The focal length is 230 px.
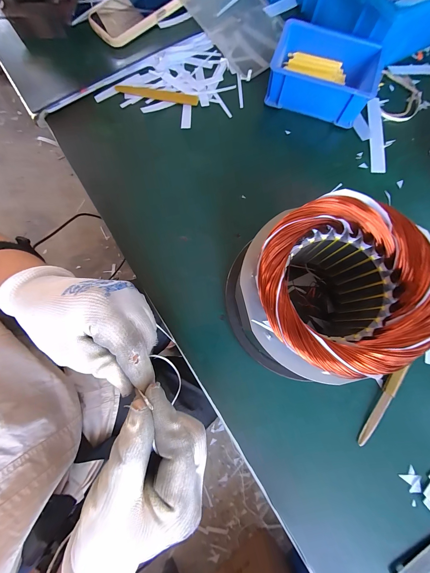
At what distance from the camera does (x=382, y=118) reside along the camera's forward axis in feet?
1.191

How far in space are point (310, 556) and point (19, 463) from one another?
0.309 meters

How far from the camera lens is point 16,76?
1.227 ft

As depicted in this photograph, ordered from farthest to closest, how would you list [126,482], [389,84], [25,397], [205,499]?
1. [205,499]
2. [389,84]
3. [25,397]
4. [126,482]

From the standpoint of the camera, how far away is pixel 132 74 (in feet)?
1.216

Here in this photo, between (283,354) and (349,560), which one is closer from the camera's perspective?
(283,354)

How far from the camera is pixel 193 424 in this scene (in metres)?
0.175

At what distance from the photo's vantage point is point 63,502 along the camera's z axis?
0.215 m

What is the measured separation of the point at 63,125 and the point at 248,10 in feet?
1.192

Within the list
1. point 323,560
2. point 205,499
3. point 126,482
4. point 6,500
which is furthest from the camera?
point 205,499

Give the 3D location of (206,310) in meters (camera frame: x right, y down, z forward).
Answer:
(-0.011, 0.033, 0.310)

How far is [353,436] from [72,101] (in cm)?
60.7

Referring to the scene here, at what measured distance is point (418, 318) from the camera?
0.159 meters

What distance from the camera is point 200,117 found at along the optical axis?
360 millimetres

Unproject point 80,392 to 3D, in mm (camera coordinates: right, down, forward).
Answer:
(-175, 139, 305)

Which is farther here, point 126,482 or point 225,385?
point 225,385

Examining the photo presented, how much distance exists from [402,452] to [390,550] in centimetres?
9.9

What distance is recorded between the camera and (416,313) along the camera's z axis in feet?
0.529

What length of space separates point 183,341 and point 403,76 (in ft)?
1.782

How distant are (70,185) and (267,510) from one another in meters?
1.732

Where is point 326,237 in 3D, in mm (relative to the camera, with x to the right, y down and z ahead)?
(95, -42, 200)

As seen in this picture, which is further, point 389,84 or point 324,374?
point 389,84

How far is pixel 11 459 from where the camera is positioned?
0.603 ft
